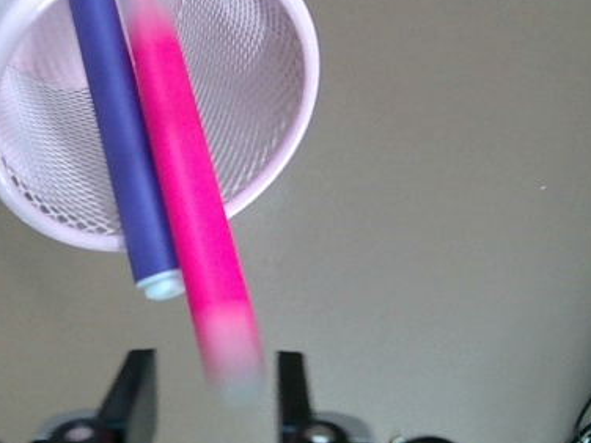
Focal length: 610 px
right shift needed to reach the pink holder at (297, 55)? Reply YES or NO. YES
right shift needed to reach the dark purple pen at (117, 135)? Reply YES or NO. NO
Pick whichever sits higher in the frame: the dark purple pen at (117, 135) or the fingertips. the dark purple pen at (117, 135)
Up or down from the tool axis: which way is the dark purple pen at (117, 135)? up
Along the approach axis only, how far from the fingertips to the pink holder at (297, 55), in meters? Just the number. 0.015
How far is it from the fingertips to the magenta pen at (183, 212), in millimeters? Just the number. 51
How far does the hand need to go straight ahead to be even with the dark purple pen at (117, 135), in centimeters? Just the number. 0.8
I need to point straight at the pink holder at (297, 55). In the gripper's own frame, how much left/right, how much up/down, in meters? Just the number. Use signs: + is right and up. [0.021, 0.089]
